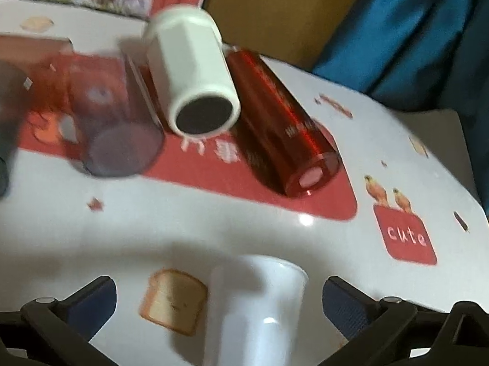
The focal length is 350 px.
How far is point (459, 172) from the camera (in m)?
0.537
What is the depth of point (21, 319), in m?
0.082
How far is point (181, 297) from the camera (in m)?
0.226
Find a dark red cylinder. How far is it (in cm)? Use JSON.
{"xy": [304, 160], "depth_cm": 29.4}
